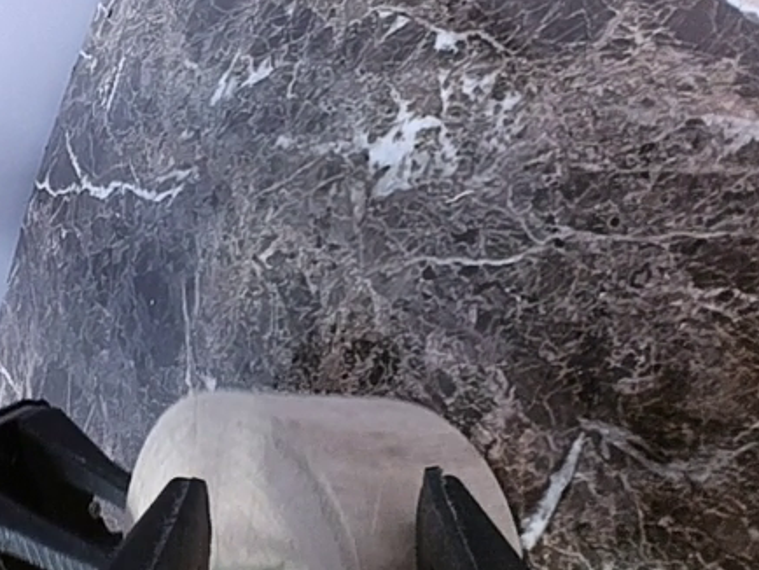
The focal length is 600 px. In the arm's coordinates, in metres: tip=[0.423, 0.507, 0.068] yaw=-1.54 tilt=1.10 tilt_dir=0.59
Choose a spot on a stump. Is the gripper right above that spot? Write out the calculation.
Stump: pixel (310, 471)
Spot straight below the gripper: (317, 504)
Offset right in the image ≈ -0.003 m
Offset up in the image ≈ 0.005 m
Image right, in the arm's axes = (cos(yaw), sin(yaw)) = (cos(-1.54), sin(-1.54)) = (0.031, -1.000)
Image up, in the arm's axes = (-sin(yaw), cos(yaw)) = (1.000, 0.031)
Move = offset right × image right + offset up × image up = -0.003 × (0.031, -1.000) + 0.005 × (1.000, 0.031) = (0.005, 0.003) m
New position = tip + move = (0.423, 0.507) + (0.005, 0.003) = (0.428, 0.510) m
Distance to move = √(0.005² + 0.003²) = 0.006 m
Lined up (within 0.02 m)? 0.006 < 0.02, so yes
